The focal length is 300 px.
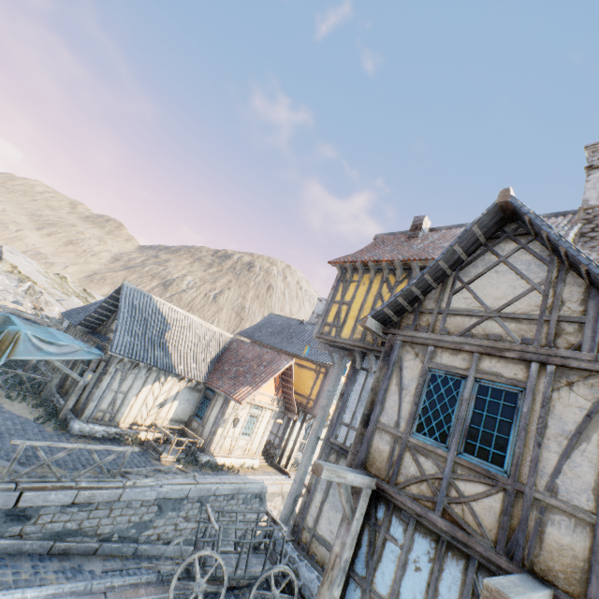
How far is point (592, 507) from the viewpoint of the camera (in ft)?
12.0

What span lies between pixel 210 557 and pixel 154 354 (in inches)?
358

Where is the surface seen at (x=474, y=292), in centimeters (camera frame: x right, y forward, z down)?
(353, 603, -14)

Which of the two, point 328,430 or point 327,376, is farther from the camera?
point 327,376

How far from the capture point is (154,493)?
10.5m

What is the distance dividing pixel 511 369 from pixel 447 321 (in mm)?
1472

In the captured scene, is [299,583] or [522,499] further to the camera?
[299,583]

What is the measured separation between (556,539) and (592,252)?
7.14 meters

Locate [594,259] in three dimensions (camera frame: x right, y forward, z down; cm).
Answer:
(739, 750, -100)

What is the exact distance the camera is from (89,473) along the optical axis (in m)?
9.78

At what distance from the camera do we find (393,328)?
275 inches

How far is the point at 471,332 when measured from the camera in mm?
5719

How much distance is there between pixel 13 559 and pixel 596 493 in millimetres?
12308

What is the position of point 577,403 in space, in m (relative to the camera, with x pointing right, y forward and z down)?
(3.89, 4.20, 1.46)

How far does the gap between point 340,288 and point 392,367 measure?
17.2ft

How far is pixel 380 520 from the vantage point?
548 cm

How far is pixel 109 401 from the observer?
43.0ft

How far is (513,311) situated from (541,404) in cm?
166

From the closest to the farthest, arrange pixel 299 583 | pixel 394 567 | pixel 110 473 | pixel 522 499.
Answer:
pixel 522 499, pixel 394 567, pixel 299 583, pixel 110 473

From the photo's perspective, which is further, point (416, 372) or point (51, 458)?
point (51, 458)

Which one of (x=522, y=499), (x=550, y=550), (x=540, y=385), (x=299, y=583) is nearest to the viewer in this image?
(x=550, y=550)

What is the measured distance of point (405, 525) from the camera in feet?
16.9

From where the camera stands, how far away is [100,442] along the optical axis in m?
12.3
